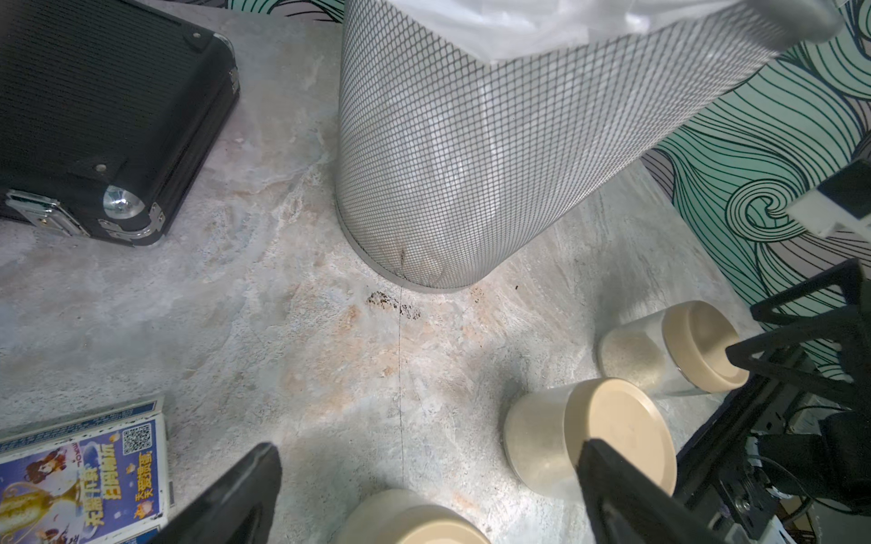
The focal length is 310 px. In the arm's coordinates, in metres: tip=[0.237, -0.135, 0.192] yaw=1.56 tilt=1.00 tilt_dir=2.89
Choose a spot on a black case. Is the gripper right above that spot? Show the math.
Black case: at (119, 80)
Spot straight below the gripper: (352, 450)
Offset right in the picture ≈ -0.218 m
Offset up in the picture ≈ 0.244 m
Picture right, in the arm's axes = (cos(yaw), sin(yaw)) = (cos(1.56), sin(1.56)) = (0.011, 1.000)
Picture up, in the arm's axes = (-sin(yaw), cos(yaw)) = (-1.000, 0.011)
Move = offset right × picture right + offset up × picture up = -0.218 × (0.011, 1.000) + 0.244 × (-1.000, 0.011) = (-0.246, -0.215) m
Goal = tip + move = (0.237, -0.135) + (-0.246, -0.215) = (-0.009, -0.350) m
Distance to move = √((-0.246)² + (-0.215)²) = 0.327 m
Lined up (within 0.02 m)? 0.327 ≥ 0.02, so no
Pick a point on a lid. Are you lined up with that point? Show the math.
Lid: at (700, 333)
Spot straight below the gripper: (352, 450)
Offset right in the picture ≈ 0.311 m
Offset up in the picture ≈ 0.092 m
Picture right, in the arm's axes = (cos(yaw), sin(yaw)) = (cos(1.56), sin(1.56)) = (0.011, 1.000)
Picture up, in the arm's axes = (-sin(yaw), cos(yaw)) = (-1.000, 0.011)
Move = offset right × picture right + offset up × picture up = 0.311 × (0.011, 1.000) + 0.092 × (-1.000, 0.011) = (-0.089, 0.312) m
Goal = tip + move = (0.237, -0.135) + (-0.089, 0.312) = (0.148, 0.177) m
Distance to move = √((-0.089)² + 0.312²) = 0.324 m
Lined up (within 0.02 m)? 0.324 ≥ 0.02, so no
